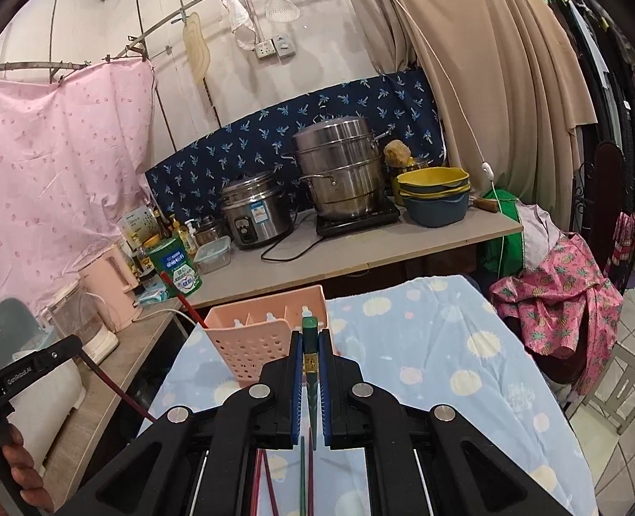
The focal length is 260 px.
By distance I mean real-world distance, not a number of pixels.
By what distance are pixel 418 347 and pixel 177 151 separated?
128.7 cm

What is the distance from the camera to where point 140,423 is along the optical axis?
539mm

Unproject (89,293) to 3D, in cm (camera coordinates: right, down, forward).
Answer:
(-68.5, 9.4, 56.7)

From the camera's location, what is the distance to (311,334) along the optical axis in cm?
11.6

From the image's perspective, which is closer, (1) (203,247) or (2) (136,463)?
(2) (136,463)

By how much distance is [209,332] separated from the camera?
0.358m

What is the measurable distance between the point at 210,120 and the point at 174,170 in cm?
30.8

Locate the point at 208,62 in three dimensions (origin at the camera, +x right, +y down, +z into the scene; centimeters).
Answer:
(-42.7, -79.5, 77.9)

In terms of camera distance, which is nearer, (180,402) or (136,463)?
(136,463)

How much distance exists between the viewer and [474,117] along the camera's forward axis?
32.84 inches

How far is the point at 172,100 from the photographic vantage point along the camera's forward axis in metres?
1.062

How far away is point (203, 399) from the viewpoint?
15.71 inches

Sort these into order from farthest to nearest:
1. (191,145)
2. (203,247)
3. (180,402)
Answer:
(191,145)
(203,247)
(180,402)

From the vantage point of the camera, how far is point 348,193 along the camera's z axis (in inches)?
31.83

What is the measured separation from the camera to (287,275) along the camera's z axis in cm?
72.4

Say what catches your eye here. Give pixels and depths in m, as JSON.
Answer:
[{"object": "chopstick", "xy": [310, 354], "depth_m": 0.115}]

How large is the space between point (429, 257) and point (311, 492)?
0.721m

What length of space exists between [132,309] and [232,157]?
0.784 metres
